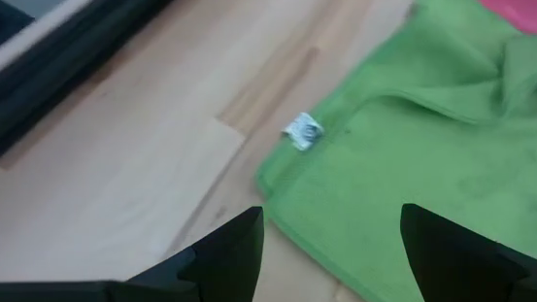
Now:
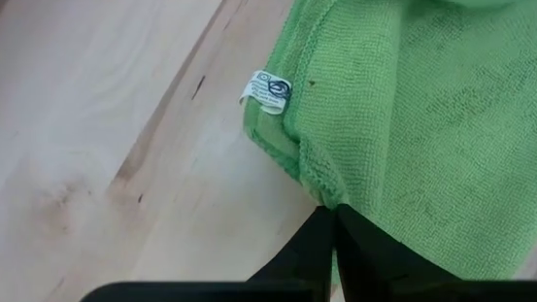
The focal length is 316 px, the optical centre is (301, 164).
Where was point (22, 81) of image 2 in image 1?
[38, 212]
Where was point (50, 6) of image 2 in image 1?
[83, 144]
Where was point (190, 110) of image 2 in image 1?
hidden
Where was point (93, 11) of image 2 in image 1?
[125, 149]
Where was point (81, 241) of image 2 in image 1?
out of view
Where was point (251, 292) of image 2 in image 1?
on the gripper
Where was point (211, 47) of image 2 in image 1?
[231, 182]
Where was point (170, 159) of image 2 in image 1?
hidden
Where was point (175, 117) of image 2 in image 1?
hidden
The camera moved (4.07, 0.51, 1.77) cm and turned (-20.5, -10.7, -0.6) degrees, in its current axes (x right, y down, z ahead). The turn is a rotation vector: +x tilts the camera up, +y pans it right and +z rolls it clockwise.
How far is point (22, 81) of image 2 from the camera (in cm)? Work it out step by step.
Match in image 1: (38, 212)
Lens distortion: small
Corrected for the turn = (38, 212) rotated by (20.5, 10.7, 0.6) degrees = (123, 96)
Parallax in x = 123 - 22 = 101 px
Pixels from centre = 123 - 301 = -178 px
Depth = (focal length * move right - pixels from centre * move ahead) / parallax = (316 * 4.07 - (-178) * 1.77) / 101 = (1286.12 - (-315.06)) / 101 = 1601.18 / 101 = 15.9 cm
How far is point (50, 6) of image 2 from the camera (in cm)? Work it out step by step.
Match in image 1: (83, 144)
Lens distortion: small
Corrected for the turn = (83, 144) rotated by (20.5, 10.7, 0.6) degrees = (148, 29)
Parallax in x = 148 - 50 = 98 px
Pixels from centre = 148 - 301 = -153 px
Depth = (focal length * move right - pixels from centre * move ahead) / parallax = (316 * 4.07 - (-153) * 1.77) / 98 = (1286.12 - (-270.81)) / 98 = 1556.93 / 98 = 15.9 cm
